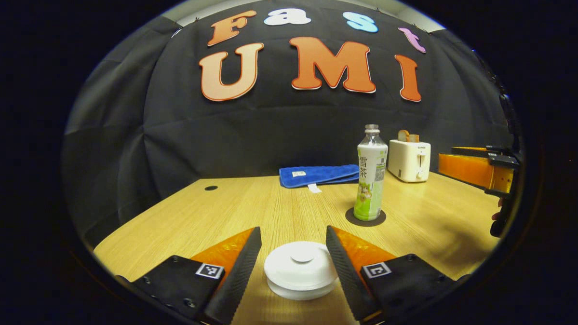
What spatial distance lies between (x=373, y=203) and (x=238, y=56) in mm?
823

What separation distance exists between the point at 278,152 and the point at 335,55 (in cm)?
57.7

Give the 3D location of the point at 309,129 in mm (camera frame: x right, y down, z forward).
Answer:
(87, -156, 631)

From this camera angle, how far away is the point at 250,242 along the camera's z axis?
109mm

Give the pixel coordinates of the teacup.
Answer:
(301, 289)

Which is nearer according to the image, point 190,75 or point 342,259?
point 342,259

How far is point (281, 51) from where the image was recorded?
1.720ft

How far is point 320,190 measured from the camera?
1.683 feet

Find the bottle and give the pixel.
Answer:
(370,174)

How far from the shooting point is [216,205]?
418mm

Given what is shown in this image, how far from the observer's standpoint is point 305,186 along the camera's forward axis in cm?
56.1

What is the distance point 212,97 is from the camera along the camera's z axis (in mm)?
595

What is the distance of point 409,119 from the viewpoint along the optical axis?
1.815ft

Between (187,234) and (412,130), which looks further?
(412,130)

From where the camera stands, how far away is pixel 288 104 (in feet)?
1.980

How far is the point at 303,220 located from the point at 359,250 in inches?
10.24

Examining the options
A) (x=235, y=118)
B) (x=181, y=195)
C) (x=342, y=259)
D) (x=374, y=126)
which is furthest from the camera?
(x=235, y=118)

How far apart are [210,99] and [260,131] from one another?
30.6 cm

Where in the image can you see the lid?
(301, 264)

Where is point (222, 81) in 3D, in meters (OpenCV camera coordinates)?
(-0.308, -0.428, 0.574)
